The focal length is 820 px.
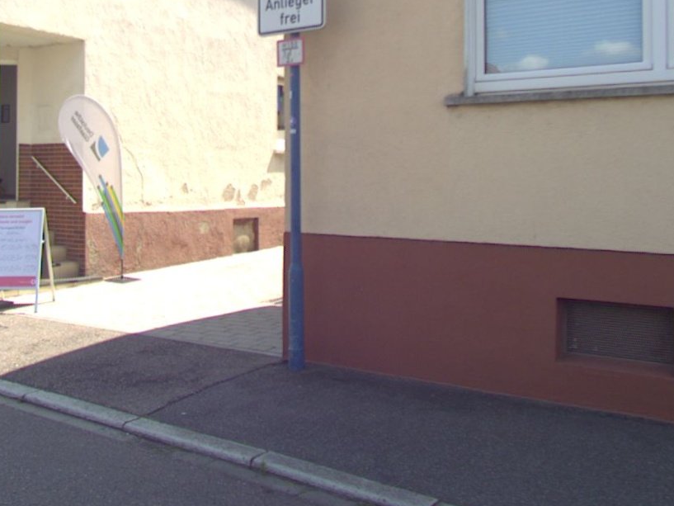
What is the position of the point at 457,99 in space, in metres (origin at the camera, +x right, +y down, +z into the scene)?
(0.79, -1.01, 5.71)

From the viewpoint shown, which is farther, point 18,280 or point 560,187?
point 18,280

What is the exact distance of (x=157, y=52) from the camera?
1167 centimetres

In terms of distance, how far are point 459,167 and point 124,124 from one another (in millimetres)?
6635

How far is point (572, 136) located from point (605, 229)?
0.58 meters

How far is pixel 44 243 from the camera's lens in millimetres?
8631

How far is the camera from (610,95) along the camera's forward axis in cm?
532

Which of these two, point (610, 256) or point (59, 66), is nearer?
point (610, 256)

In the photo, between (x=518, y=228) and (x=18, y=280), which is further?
(x=18, y=280)

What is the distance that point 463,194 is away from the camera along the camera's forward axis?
19.0 ft

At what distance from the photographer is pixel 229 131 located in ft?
44.0

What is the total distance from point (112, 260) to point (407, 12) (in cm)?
650

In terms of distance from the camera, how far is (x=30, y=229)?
8524mm

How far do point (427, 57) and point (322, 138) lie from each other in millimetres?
10725

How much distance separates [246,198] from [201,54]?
2.58m

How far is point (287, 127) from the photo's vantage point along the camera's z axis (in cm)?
1532

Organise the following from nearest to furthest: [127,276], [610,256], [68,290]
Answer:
[610,256] → [68,290] → [127,276]

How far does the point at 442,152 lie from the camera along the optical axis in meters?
5.83

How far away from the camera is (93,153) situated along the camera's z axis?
10245 mm

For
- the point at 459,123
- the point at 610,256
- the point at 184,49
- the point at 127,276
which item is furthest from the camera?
the point at 184,49

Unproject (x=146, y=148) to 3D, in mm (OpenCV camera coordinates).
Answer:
(-2735, -1444, 11566)

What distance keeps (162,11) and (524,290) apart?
8.05 m

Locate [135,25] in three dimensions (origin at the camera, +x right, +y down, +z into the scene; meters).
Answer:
(-2.84, -3.14, 11.23)
